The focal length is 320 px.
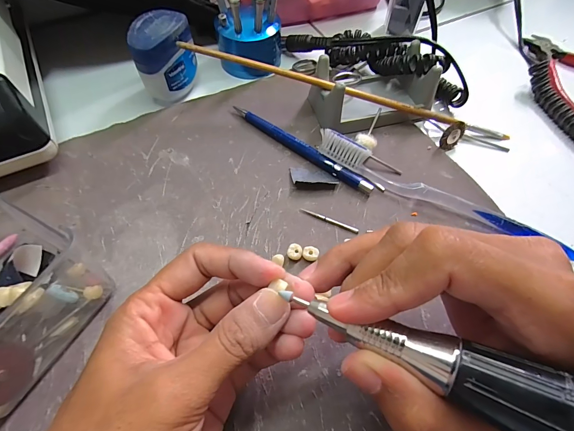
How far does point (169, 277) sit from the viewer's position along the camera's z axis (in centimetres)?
14.6

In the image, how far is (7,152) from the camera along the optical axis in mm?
207

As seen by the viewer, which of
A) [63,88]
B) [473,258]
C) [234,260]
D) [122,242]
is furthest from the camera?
[63,88]

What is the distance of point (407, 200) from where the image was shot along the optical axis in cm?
23.2

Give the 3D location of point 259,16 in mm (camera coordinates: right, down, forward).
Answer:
(-22, -163, 265)

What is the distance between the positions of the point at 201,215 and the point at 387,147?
15.7 centimetres

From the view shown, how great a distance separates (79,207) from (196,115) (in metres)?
0.116

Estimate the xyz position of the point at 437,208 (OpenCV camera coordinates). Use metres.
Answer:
(0.110, -0.005, 0.230)

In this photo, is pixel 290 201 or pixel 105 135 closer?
pixel 290 201

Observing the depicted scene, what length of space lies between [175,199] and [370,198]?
14.3cm

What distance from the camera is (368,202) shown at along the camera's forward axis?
0.760 ft

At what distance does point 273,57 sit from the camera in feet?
0.985

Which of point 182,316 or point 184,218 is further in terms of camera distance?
point 184,218

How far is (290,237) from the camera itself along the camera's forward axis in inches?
8.48

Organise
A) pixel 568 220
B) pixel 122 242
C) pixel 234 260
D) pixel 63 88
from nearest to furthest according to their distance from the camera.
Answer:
pixel 234 260 < pixel 122 242 < pixel 568 220 < pixel 63 88

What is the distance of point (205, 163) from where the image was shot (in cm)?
24.6

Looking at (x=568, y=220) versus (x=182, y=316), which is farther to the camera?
(x=568, y=220)

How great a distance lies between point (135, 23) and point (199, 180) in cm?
12.8

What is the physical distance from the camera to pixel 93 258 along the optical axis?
202 mm

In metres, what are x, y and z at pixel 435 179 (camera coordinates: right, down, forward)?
(0.115, -0.028, 0.243)

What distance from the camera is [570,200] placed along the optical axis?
243 mm

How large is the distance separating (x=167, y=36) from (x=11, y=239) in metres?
0.175

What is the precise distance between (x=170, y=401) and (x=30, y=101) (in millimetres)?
228
